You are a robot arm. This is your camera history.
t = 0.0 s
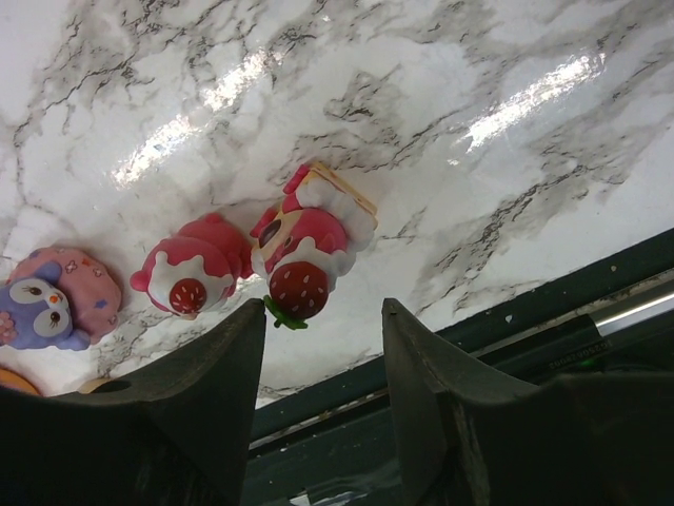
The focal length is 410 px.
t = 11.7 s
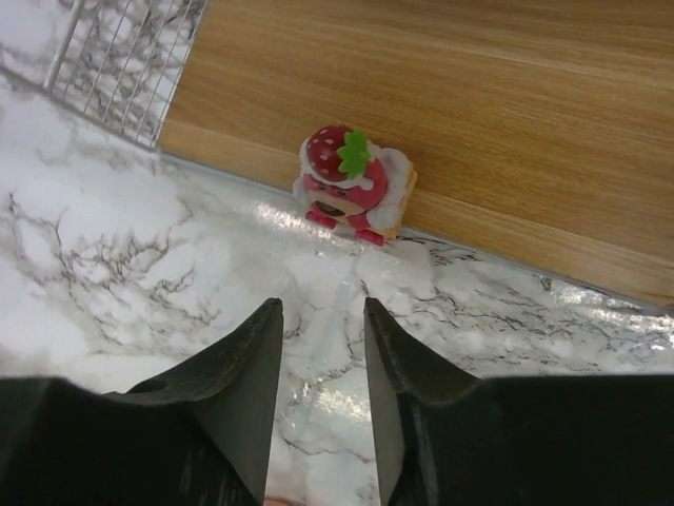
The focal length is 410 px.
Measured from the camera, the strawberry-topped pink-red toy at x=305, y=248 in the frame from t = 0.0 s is 14.3cm away.
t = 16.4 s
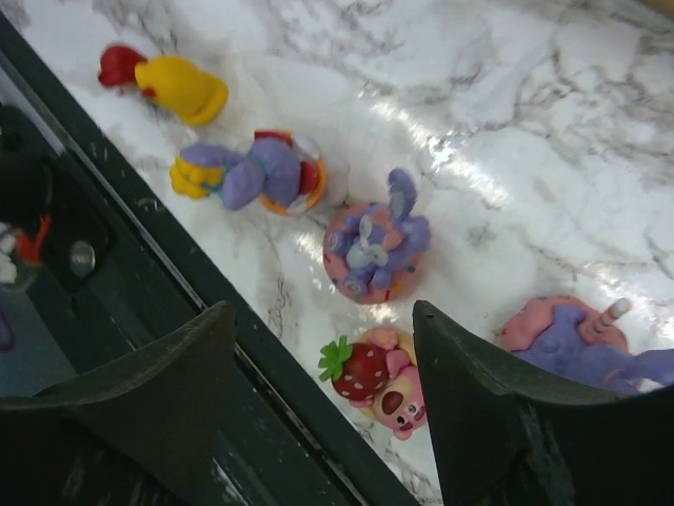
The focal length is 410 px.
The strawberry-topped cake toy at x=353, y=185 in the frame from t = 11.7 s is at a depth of 16.3cm.
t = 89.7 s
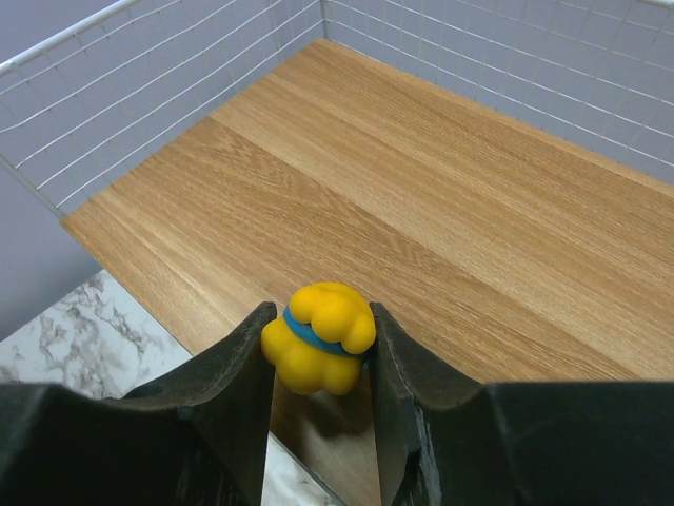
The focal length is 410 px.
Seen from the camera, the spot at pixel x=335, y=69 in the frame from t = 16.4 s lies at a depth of 27.8cm.
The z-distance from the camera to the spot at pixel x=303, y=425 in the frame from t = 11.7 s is 22.8cm.
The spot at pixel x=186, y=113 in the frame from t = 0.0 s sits 18.4cm from the camera.
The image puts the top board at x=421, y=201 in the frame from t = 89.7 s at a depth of 18.8cm.
